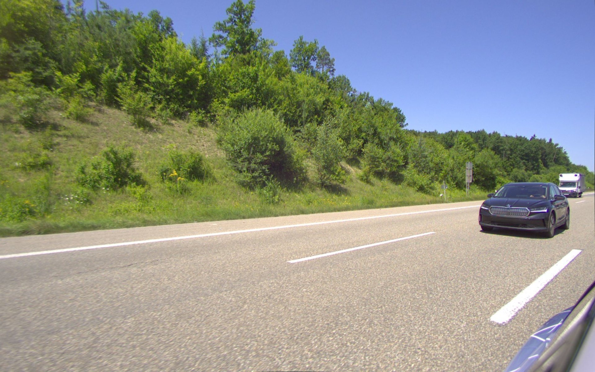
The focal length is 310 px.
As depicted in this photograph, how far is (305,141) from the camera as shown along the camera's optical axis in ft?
92.2

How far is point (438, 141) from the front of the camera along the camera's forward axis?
42895 millimetres

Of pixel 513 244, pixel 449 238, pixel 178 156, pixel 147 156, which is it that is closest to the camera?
pixel 513 244

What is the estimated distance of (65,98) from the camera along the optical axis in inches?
761

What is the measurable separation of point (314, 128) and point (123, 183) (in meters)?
17.1

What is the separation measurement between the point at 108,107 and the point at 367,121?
26.0 metres

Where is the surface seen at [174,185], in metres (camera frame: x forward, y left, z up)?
(16.13, 6.24, -0.15)

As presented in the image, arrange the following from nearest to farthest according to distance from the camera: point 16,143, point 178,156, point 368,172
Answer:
1. point 16,143
2. point 178,156
3. point 368,172

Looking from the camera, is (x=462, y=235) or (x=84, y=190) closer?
(x=462, y=235)

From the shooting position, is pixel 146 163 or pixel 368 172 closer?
pixel 146 163

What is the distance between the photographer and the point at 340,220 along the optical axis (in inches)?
493

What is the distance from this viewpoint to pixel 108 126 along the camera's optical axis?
18606 millimetres

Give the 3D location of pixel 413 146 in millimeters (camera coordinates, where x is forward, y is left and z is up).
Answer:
(35225, -13714, 3935)

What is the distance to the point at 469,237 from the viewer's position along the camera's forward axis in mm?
8558

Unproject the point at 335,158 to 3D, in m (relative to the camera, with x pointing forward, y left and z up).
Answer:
(24.68, -3.35, 1.85)

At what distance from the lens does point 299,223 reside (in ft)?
37.7

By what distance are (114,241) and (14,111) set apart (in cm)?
1452

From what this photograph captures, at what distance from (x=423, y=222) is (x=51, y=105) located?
69.7ft

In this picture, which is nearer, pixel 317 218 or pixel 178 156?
pixel 317 218

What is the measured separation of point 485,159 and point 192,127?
4061 cm

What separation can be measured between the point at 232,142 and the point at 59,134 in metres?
9.40

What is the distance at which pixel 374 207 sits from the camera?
1984cm

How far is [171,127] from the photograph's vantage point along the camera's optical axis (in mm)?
21797
